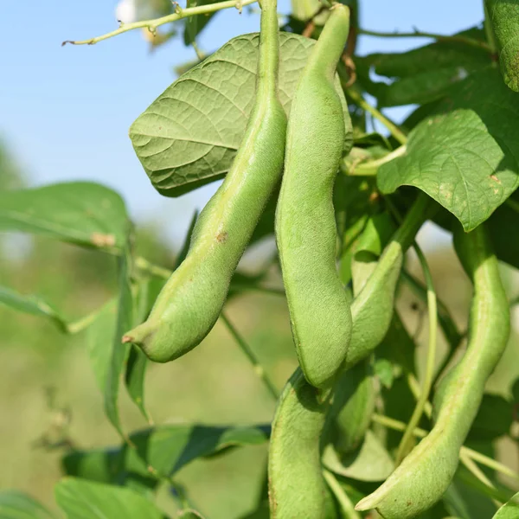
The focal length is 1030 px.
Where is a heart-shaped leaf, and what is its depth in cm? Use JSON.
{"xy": [211, 113], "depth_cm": 31.2}
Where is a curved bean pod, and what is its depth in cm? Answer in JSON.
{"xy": [382, 287], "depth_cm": 31.2}
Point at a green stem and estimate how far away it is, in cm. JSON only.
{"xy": [429, 361], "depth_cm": 33.3}
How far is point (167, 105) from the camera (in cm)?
30.5
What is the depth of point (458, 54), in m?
0.374
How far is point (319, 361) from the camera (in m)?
0.281
